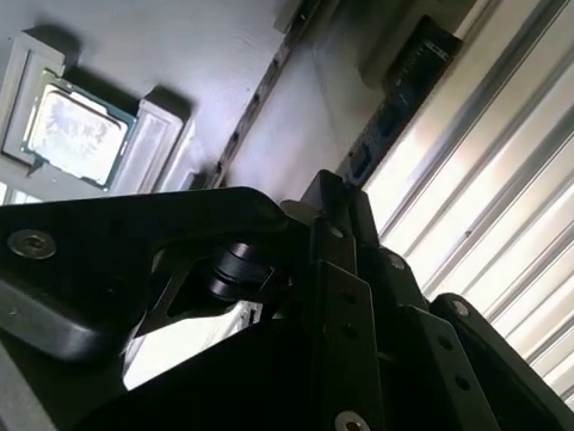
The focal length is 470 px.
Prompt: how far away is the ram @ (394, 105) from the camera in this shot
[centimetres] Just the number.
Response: 14.5

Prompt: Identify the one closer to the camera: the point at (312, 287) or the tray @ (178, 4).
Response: point at (312, 287)

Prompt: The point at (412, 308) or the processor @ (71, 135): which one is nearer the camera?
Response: point at (412, 308)

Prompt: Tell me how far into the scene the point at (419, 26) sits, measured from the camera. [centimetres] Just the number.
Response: 15.7

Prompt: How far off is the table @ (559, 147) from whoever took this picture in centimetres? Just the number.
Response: 19.7

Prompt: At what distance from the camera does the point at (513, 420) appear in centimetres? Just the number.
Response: 8.8

